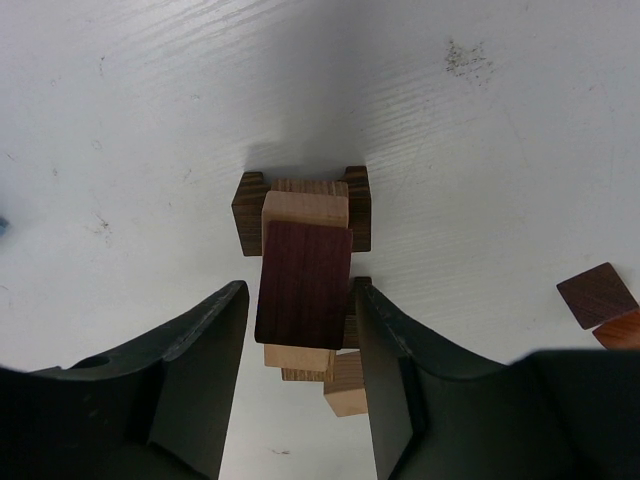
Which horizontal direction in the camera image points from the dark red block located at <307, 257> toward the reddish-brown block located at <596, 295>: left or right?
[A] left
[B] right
B

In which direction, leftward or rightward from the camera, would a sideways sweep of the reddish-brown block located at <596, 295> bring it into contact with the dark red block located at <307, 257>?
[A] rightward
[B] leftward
B

